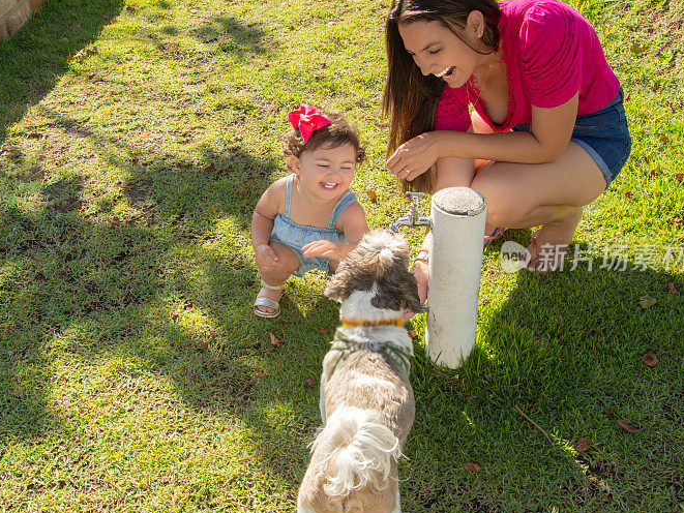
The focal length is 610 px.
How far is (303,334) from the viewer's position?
363 centimetres

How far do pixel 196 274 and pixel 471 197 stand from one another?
2038mm

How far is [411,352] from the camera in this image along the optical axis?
2.66 m

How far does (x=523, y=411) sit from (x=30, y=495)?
246 centimetres

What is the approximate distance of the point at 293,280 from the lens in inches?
158

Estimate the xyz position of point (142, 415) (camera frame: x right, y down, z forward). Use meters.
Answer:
(-1.07, 0.85, 3.21)

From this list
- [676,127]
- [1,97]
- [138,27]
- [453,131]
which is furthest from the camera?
[138,27]

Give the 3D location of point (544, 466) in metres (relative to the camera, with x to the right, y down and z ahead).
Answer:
(0.96, 0.99, 2.92)

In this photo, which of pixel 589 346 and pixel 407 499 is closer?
pixel 407 499

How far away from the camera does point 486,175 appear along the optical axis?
3429 mm

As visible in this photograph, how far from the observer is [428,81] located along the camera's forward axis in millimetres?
3467

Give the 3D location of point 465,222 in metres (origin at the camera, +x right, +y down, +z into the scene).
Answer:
(0.54, -0.15, 2.73)

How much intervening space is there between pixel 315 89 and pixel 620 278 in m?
3.19

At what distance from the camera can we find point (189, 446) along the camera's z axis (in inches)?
121

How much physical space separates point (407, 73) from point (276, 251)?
1262 mm

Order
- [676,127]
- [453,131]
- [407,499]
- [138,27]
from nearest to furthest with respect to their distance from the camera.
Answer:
1. [407,499]
2. [453,131]
3. [676,127]
4. [138,27]

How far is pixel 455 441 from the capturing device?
9.96 ft

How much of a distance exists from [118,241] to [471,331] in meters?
2.55

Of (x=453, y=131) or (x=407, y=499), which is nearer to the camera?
(x=407, y=499)

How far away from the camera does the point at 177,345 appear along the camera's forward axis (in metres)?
3.57

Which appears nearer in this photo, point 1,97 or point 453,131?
point 453,131

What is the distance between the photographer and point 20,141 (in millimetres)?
5211

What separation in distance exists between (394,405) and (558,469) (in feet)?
3.60
